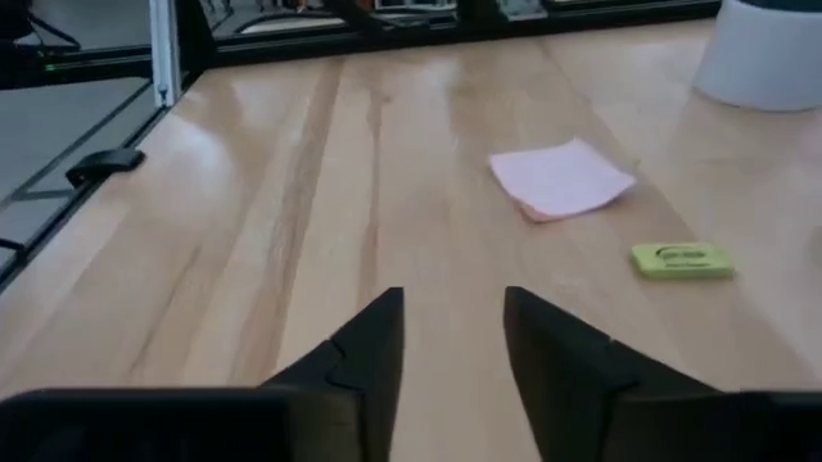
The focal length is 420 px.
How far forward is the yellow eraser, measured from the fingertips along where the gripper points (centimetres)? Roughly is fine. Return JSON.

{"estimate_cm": 10}

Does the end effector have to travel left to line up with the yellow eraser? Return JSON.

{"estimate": false}

